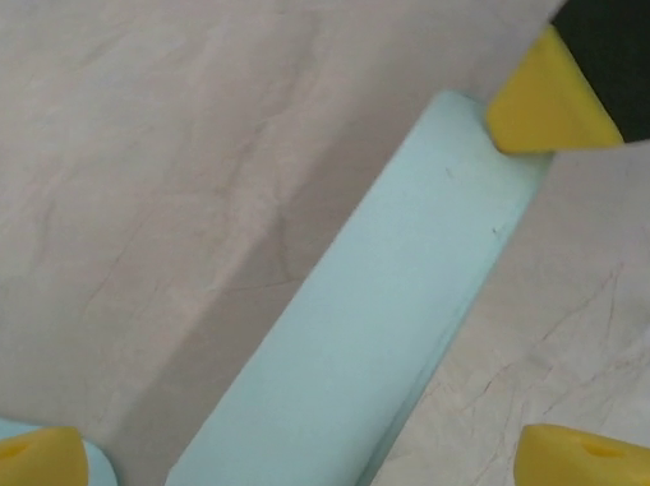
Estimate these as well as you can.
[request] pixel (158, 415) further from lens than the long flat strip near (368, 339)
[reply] Yes
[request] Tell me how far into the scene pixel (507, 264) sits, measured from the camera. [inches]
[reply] Around 10 inches
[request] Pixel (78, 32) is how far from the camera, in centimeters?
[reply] Around 37 centimeters
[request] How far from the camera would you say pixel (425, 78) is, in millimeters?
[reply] Around 313 millimeters
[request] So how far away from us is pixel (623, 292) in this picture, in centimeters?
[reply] Around 24 centimeters
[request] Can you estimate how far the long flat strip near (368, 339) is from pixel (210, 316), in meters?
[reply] Around 0.14 meters
